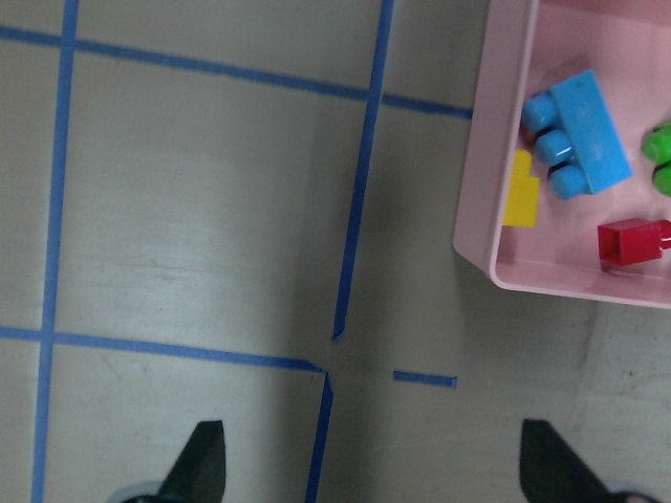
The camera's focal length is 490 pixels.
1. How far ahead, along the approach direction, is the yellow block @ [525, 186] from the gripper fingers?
208 mm
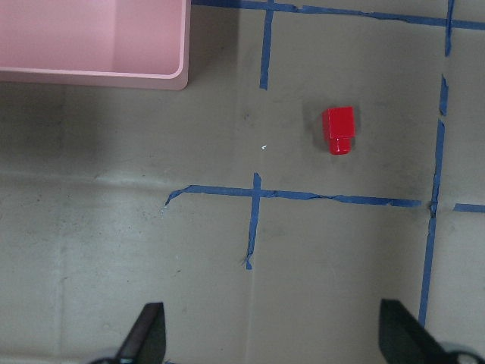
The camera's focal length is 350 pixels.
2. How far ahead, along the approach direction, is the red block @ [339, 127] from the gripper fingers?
279 mm
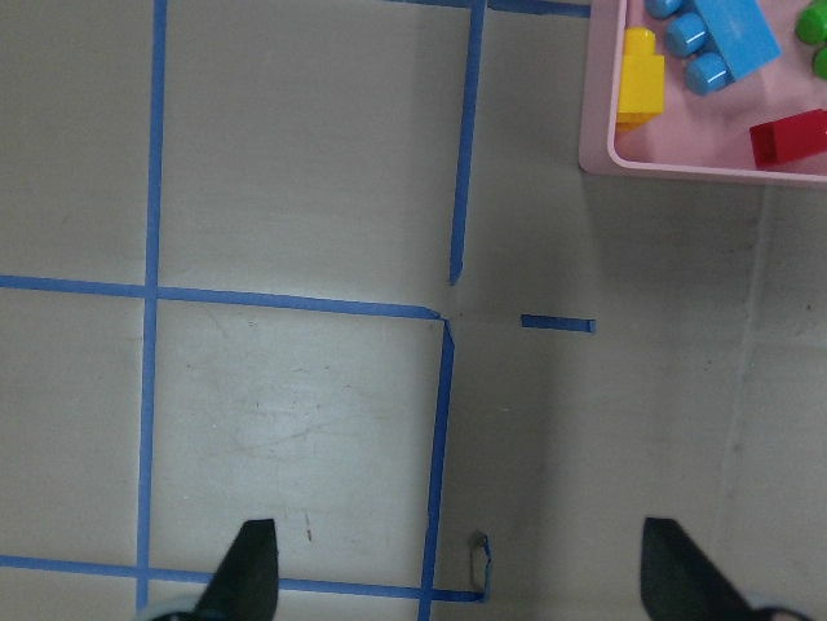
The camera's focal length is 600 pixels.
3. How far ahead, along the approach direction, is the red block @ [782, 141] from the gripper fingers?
290 mm
